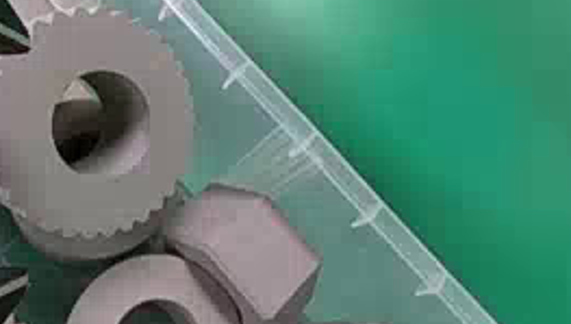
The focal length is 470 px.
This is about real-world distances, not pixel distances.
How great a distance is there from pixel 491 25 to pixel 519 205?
20.7cm

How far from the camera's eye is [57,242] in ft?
0.807

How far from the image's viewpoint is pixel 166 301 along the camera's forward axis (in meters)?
0.268

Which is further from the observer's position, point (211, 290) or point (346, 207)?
point (211, 290)

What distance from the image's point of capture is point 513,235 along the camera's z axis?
47.9 cm

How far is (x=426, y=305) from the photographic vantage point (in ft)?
0.824

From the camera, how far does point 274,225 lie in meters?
0.263

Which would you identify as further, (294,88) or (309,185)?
(294,88)

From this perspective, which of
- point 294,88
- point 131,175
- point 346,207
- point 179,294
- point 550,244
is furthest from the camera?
point 550,244

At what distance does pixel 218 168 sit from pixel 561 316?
376mm

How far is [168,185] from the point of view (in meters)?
0.237

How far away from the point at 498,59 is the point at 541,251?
209mm

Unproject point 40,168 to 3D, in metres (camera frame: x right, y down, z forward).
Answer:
(-0.103, 0.003, 0.187)

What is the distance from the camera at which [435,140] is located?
1.549 ft

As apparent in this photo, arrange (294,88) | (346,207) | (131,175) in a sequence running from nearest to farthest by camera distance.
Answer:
(131,175) → (346,207) → (294,88)

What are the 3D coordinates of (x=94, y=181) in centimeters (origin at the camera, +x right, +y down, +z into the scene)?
(-8.7, 0.9, 20.6)

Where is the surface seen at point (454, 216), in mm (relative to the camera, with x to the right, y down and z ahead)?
(155, 51, 457)

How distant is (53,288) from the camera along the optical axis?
0.916ft

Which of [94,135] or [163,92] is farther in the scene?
[94,135]

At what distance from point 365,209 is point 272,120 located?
6.3 centimetres

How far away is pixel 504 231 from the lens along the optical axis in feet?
1.564

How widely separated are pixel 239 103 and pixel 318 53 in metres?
0.216

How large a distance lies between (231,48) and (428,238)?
28.5cm
